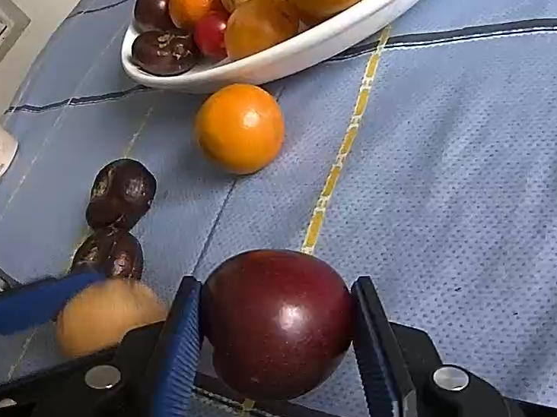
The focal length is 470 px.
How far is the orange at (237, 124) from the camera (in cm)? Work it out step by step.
Physical span ≈ 3.7 cm
Edge pixels: (209, 96), (272, 159)
Span in the image = √((272 - 209)² + (159 - 96)²) = 89 px
Depth = focal length · physical span / span in the image = 470 · 3.7 / 89 = 19.5 cm
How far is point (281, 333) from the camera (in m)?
0.101
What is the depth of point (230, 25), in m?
0.213
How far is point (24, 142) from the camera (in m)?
0.425
